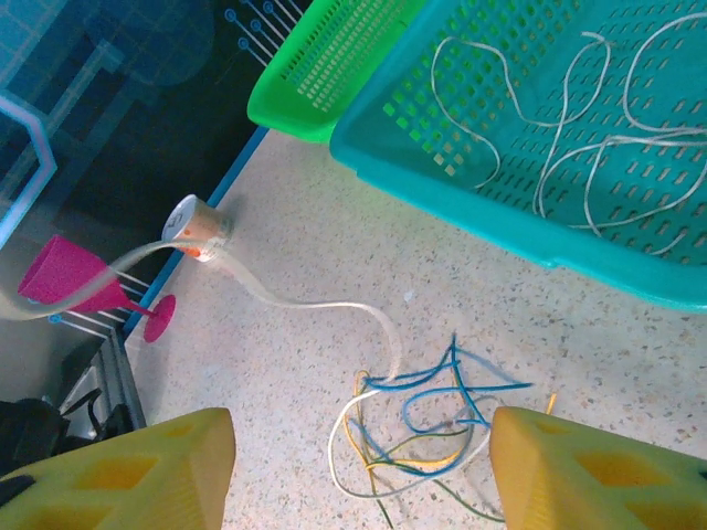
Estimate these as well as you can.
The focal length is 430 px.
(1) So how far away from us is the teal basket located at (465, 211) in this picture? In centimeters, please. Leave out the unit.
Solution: 18.5
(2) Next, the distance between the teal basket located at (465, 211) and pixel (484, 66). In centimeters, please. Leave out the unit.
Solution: 19.1
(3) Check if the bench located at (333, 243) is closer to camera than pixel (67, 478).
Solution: No.
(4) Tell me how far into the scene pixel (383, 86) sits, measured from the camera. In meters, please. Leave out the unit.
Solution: 0.295
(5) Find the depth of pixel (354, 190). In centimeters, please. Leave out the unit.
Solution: 44.5
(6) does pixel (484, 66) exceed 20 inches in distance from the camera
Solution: No.
